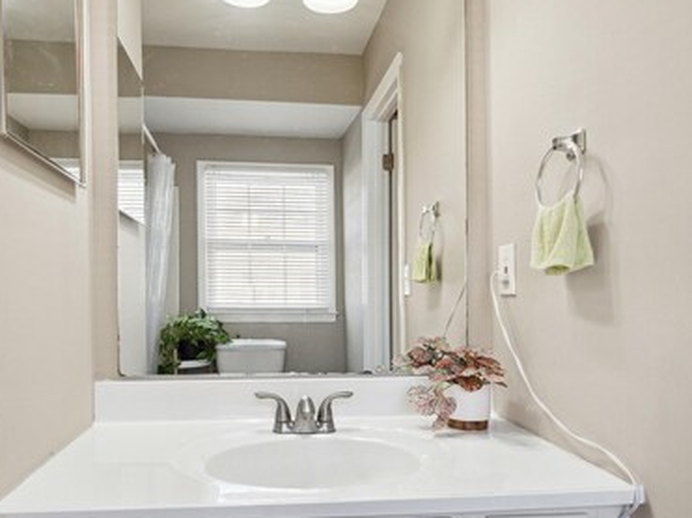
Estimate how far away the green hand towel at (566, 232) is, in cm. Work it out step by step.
Edges: (569, 191), (568, 272)
Real size ≈ 14.6 cm
Size in the image = √((569 - 568)² + (272 - 191)²) = 81 px
Focal length ≈ 630 px
Depth = focal length × real size / size in the image = 630 × 14.6 / 81 = 113.6 cm
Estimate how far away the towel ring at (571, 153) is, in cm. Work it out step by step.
Edges: (583, 129), (537, 204)
Real size ≈ 16.4 cm
Size in the image = √((583 - 537)² + (204 - 129)²) = 88 px
Depth = focal length × real size / size in the image = 630 × 16.4 / 88 = 117.4 cm
